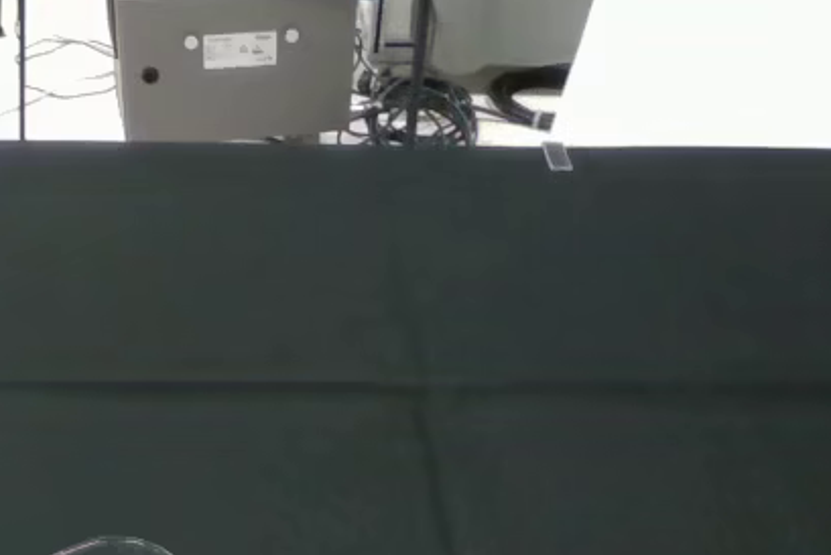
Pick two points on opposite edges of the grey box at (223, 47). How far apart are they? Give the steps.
Physical size ≈ 40.2 cm
Edge pixels: (116, 47), (352, 47)
Apparent size = 352 − 116 = 236 px
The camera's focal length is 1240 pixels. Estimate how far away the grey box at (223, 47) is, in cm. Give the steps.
Depth = focal length × physical size / apparent size = 1240 × 40.2 / 236 = 211.2 cm
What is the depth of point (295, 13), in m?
2.089
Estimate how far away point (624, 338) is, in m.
0.847
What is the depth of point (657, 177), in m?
1.017
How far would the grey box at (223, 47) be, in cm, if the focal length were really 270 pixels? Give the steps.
Depth = focal length × physical size / apparent size = 270 × 40.2 / 236 = 46.0 cm
